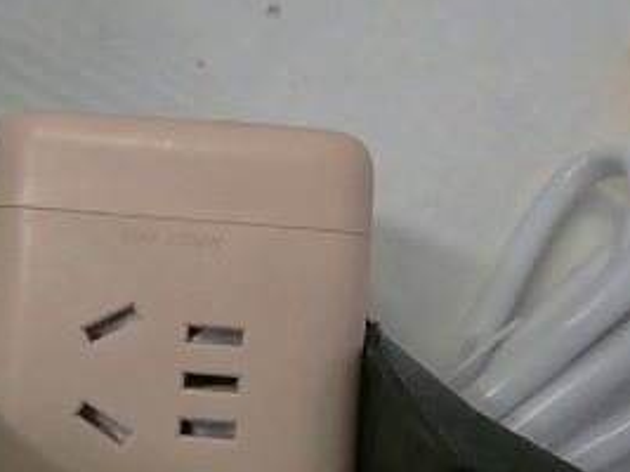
Which is the far one, the spot at (97, 239) or the spot at (220, 57)? The spot at (220, 57).
Work out how far the spot at (539, 451) is from the spot at (12, 244). Approx. 7.2 cm.
Measure the straight-line distance from the spot at (381, 20) to the spot at (97, 239). Approx. 12.5 cm.
How far is the spot at (381, 20) from me, looking through this camera? Approx. 22.8 cm.
The spot at (539, 451) closer than the spot at (55, 166)? Answer yes or no. Yes.
whats closer to the camera the spot at (12, 244) or the spot at (536, 227) The spot at (12, 244).
